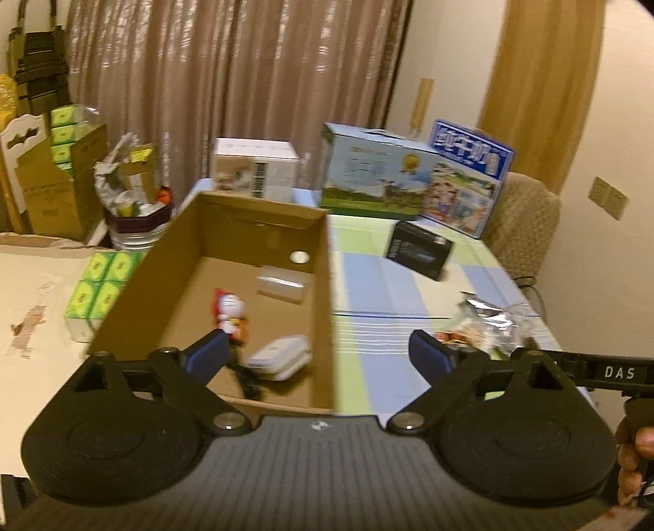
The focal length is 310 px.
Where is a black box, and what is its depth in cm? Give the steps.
Pixel: (423, 251)
Opposite edges: (410, 268), (426, 230)
Size in the image = sqrt((426 - 410)^2 + (268 - 230)^2) = 41 px
Actual size: about 8.3 cm
Distance = focal length * actual size / size in the image = 310 * 8.3 / 41 = 62.8 cm
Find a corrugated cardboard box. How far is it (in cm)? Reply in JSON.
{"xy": [62, 203], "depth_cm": 77.6}
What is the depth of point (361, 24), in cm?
116.6
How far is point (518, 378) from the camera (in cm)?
6.9
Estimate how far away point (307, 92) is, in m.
1.397
